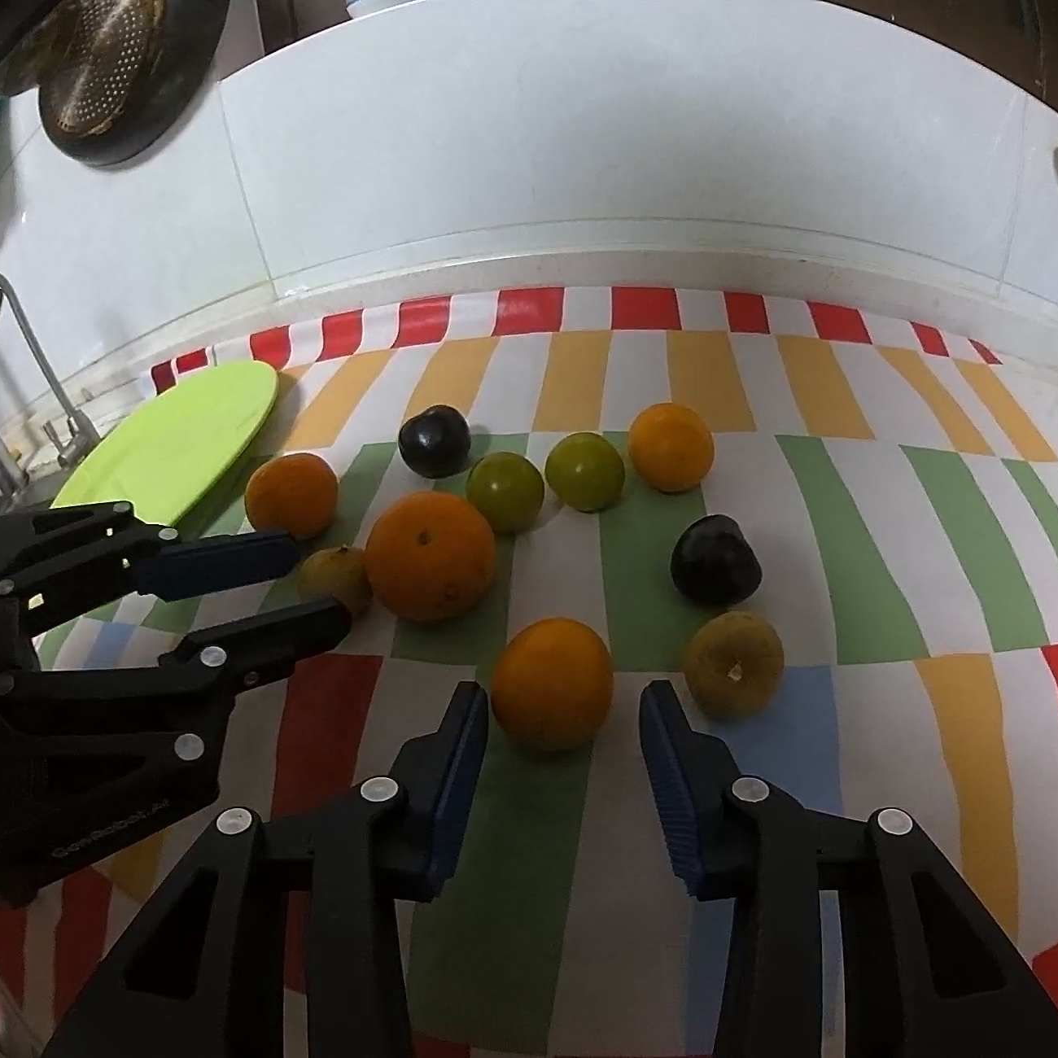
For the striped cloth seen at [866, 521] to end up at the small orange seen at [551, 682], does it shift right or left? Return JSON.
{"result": "left"}

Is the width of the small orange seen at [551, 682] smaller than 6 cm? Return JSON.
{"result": true}

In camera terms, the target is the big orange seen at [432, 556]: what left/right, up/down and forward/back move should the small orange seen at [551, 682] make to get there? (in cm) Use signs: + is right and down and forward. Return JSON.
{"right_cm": -3.4, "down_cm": -2.8, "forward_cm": 3.0}

